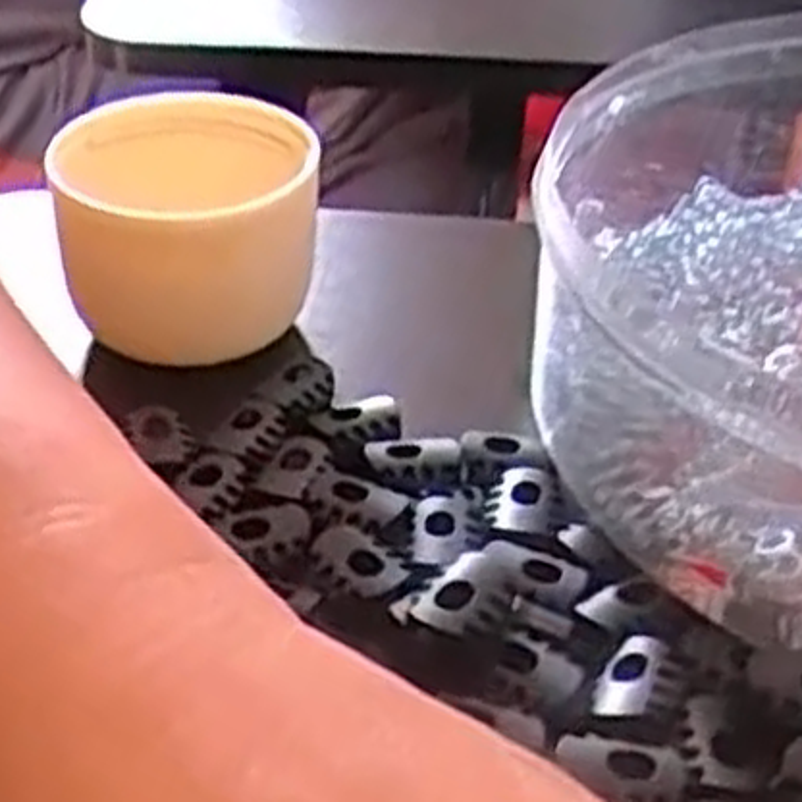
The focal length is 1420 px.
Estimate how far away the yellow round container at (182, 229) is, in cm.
35.6
